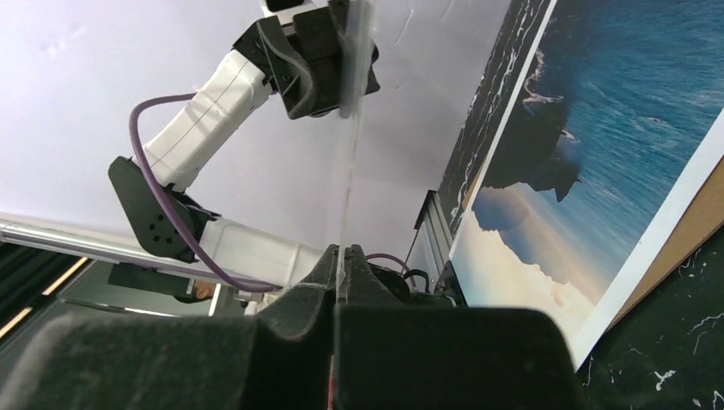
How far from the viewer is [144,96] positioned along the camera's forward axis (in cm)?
66.4

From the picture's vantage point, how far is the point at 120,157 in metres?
0.400

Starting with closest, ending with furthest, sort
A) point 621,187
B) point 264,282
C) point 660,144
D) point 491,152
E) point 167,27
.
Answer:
point 660,144 → point 621,187 → point 264,282 → point 491,152 → point 167,27

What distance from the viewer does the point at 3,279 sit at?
8.219ft

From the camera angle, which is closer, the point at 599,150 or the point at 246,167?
the point at 599,150

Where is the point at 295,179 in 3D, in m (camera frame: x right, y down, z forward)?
(-0.130, -0.050, 0.725)

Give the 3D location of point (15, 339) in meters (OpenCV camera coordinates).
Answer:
(-2.480, 0.963, 2.628)

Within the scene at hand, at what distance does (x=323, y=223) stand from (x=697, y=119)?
0.625 meters

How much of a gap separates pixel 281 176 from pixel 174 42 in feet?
0.940

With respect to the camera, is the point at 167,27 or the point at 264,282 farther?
the point at 167,27

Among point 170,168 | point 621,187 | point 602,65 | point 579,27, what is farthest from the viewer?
point 170,168

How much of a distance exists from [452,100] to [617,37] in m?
0.350

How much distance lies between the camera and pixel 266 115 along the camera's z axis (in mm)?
667

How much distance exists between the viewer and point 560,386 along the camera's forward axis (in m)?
0.030

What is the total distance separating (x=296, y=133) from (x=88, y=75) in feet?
1.232

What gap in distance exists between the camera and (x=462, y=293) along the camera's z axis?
0.488 m

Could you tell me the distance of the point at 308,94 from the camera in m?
0.332

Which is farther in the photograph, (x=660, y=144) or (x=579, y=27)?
(x=579, y=27)

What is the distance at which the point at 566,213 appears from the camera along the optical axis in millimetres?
317

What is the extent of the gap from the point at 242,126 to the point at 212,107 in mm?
252

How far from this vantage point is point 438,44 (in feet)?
1.990

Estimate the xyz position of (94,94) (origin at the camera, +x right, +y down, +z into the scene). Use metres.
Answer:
(-0.483, -0.200, 0.665)

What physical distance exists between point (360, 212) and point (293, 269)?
331mm
